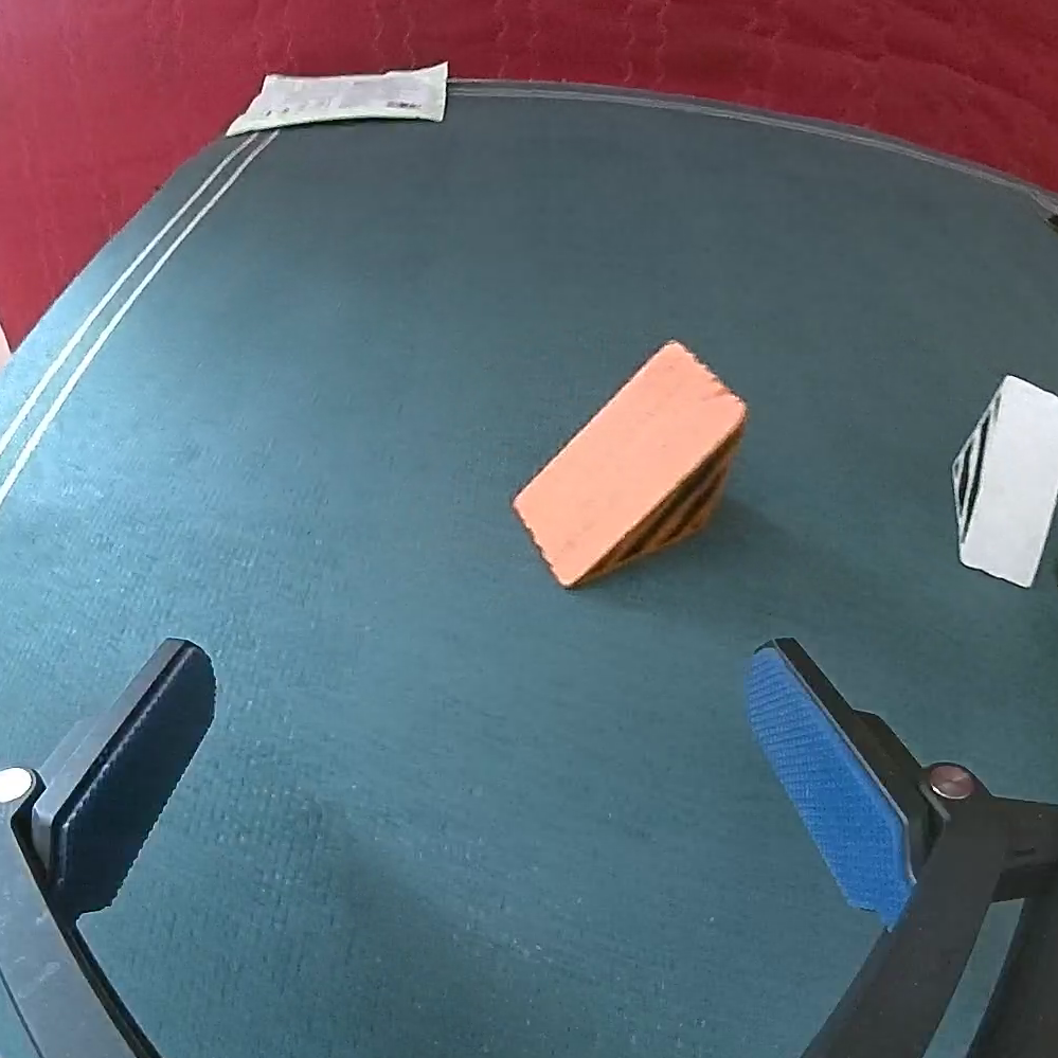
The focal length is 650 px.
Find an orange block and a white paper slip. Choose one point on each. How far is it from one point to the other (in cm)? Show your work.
Orange block: at (637, 481), depth ≈ 14.4 cm
White paper slip: at (407, 94), depth ≈ 39.5 cm
Difference across the image ≈ 26.5 cm
Depth difference = 39.5 - 14.4 = 25.1 cm
Total distance = sqrt(difference across the image^2 + depth difference^2) = sqrt(26.5^2 + 25.1^2) = 36.5 cm
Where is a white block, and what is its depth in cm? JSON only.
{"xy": [1007, 471], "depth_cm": 14.2}
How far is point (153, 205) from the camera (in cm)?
29.9
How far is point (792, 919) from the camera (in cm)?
9.4
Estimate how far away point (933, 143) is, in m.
0.43
